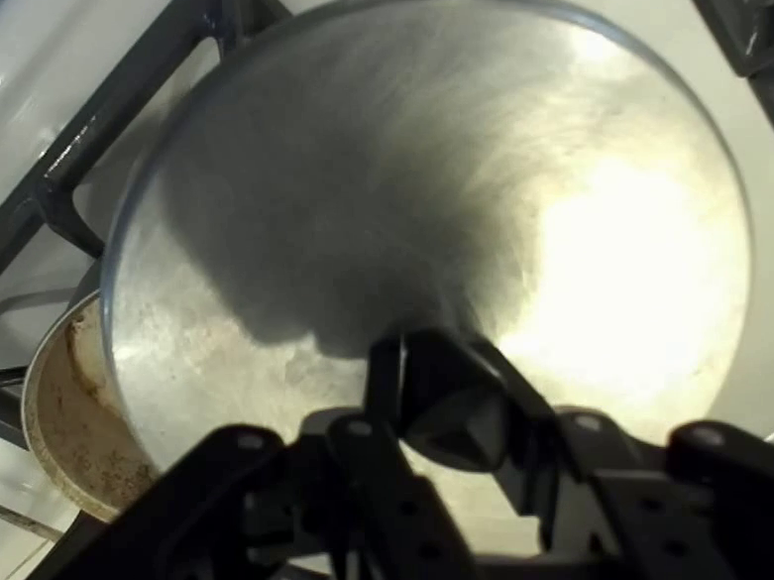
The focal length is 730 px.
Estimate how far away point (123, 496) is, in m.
0.344
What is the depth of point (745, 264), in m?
0.168
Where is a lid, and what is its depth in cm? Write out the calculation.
Pixel: (302, 173)
Edge pixels: (113, 235), (744, 202)
Apparent size = sqrt((744 - 113)**2 + (235 - 202)**2) = 632 px
Real size ~ 14.0 cm
Distance = focal length * real size / apparent size = 730 * 14.0 / 632 = 16.2 cm
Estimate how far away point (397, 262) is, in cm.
16.3
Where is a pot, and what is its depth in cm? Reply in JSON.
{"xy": [88, 420], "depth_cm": 35.0}
